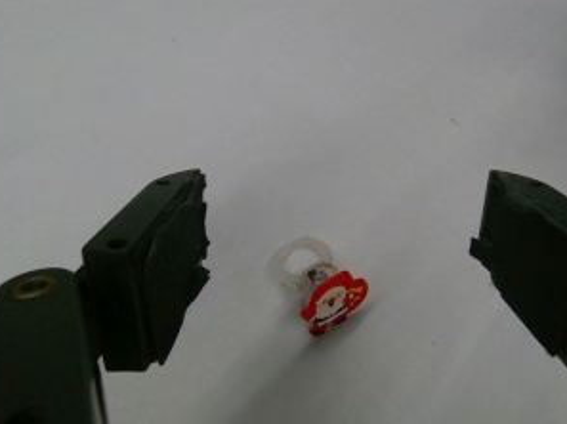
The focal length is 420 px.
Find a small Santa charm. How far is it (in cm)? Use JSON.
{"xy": [333, 291], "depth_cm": 12.9}
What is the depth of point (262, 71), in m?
0.204
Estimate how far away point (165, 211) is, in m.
0.083
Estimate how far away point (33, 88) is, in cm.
18.0
